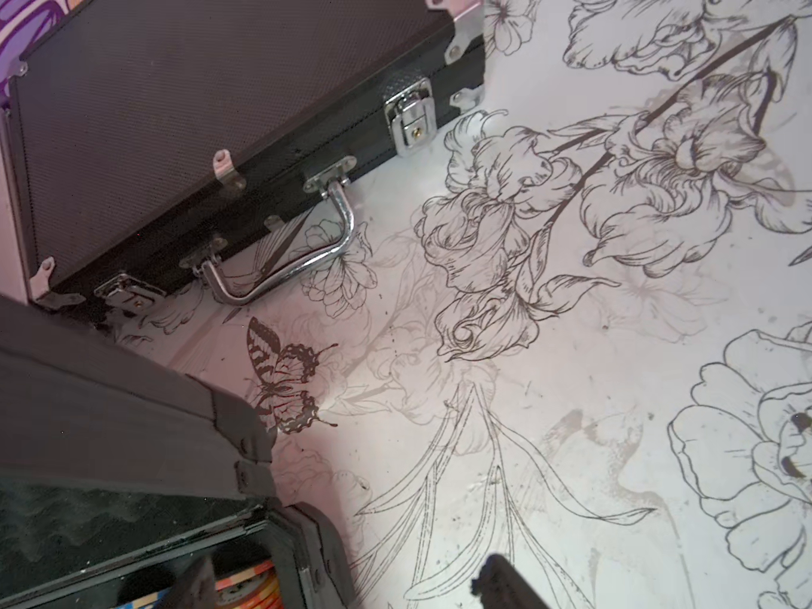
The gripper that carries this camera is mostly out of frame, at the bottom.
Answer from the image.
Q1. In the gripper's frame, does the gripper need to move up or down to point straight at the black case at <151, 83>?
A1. up

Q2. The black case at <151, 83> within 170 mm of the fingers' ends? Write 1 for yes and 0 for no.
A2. 0

